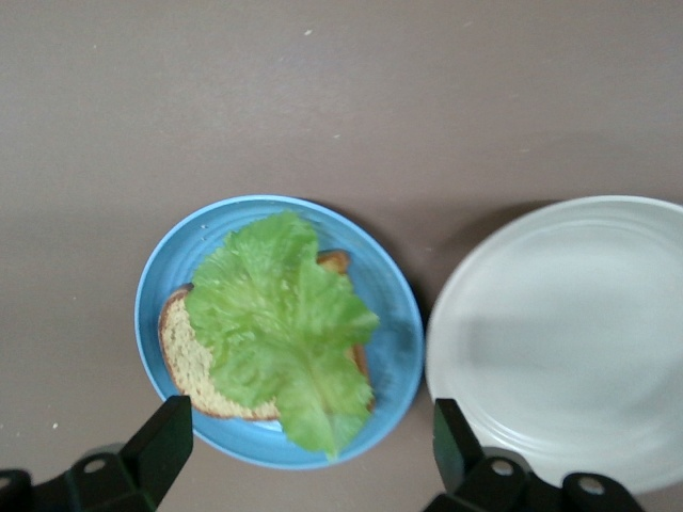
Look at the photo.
Prompt: How far away from the viewer does the lettuce leaf at x=287, y=325 sit (inches)? Leave out the unit.
Response: 9.9

Prompt: distance camera the bread slice at x=190, y=368
In inches, please. Leave out the unit.
Response: 10.8

Prompt: How much farther off is the spot at pixel x=281, y=435 than the spot at pixel x=587, y=255 (inches)? Leave out the unit.
Response: 1.7

Prompt: How much more distant than the spot at pixel x=296, y=193 is the spot at pixel x=113, y=403 (inches)? Leave out the unit.
Response: 2.5

Prompt: Give the 3D distance separating the bread slice at x=190, y=368 and the lettuce leaf at x=287, y=325. In inches, please. Leave out the unit.
Response: 3.1

Prompt: I need the actual distance from the beige plate at x=566, y=331 to the spot at pixel x=414, y=267, not the on-screen one. In inches, please. Leave out the unit.
Response: 4.1

